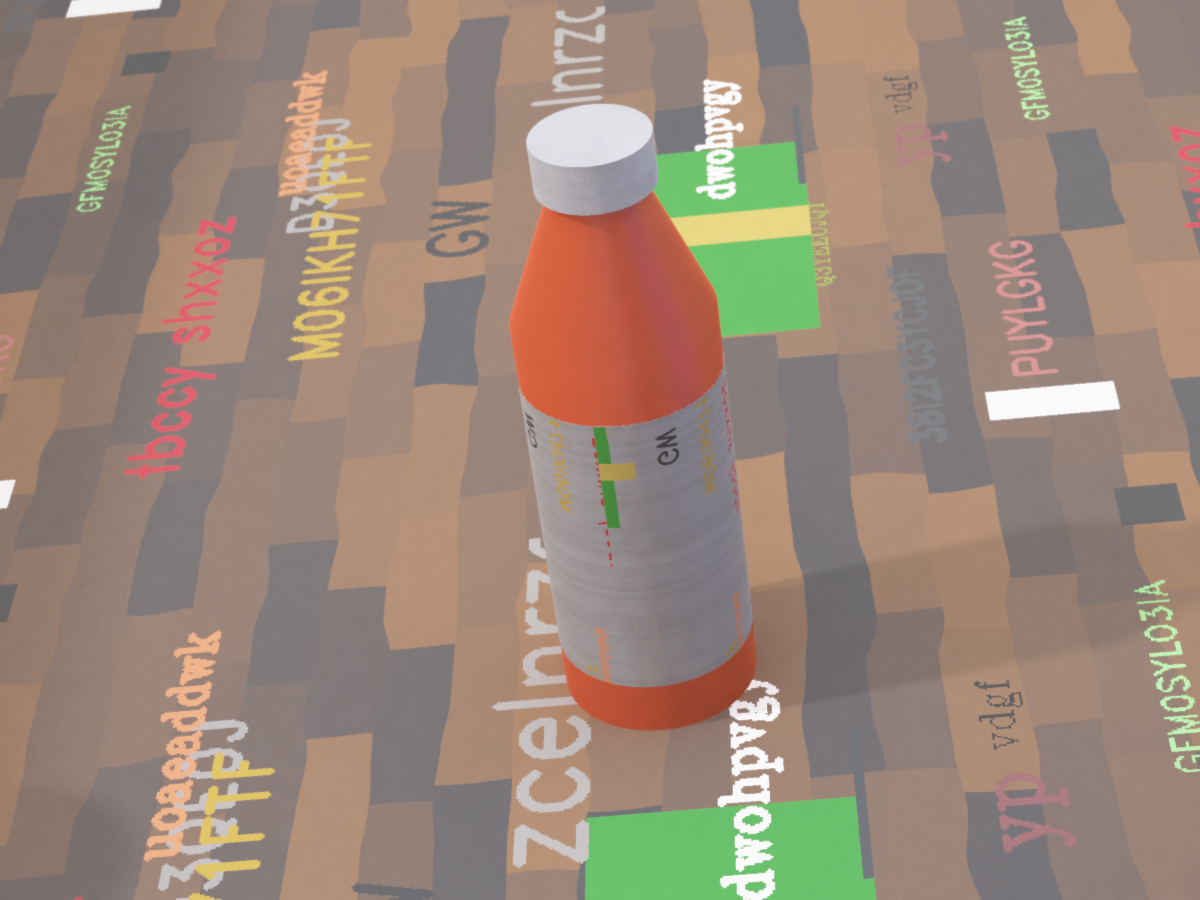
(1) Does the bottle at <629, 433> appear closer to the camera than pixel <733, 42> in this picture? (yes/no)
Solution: Yes
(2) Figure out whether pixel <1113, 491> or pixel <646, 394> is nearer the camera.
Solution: Pixel <646, 394>
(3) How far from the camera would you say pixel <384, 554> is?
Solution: About 816 millimetres
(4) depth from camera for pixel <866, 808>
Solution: About 706 millimetres
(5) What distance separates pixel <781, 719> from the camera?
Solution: About 737 millimetres
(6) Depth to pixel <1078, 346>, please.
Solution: About 861 millimetres
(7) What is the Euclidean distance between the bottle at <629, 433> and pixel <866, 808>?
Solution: About 113 millimetres
